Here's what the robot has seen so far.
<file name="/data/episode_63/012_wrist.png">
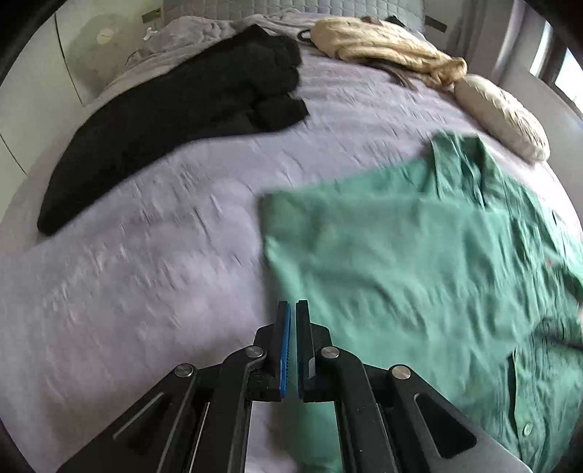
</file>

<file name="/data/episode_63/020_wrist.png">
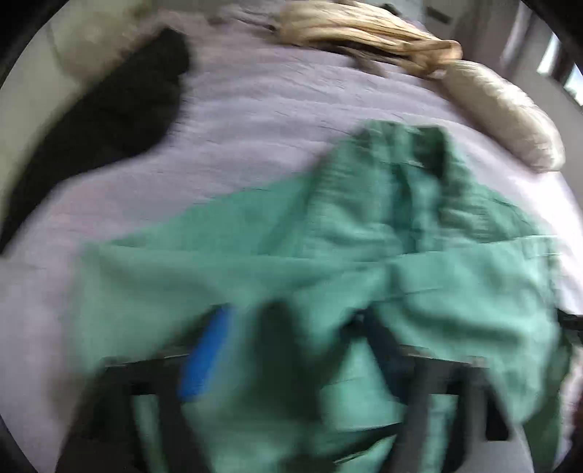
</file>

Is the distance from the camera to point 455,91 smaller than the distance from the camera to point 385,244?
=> no
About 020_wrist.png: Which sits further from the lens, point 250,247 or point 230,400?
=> It would be point 250,247.
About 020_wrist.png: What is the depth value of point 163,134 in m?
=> Around 0.191 meters.
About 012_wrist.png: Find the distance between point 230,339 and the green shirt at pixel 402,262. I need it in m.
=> About 0.145 meters.
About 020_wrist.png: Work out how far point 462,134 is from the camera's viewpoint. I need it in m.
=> About 0.227 meters.
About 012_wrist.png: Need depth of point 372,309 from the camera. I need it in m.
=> Roughly 0.149 meters.
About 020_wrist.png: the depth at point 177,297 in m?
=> It's 0.122 meters away.
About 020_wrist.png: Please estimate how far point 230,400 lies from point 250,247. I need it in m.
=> That's roughly 0.092 meters.
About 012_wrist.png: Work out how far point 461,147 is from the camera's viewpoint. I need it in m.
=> Roughly 0.240 meters from the viewpoint.
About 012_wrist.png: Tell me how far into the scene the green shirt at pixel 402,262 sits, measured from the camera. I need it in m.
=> Its depth is about 0.168 meters.
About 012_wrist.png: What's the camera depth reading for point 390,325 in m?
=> Approximately 0.145 meters.
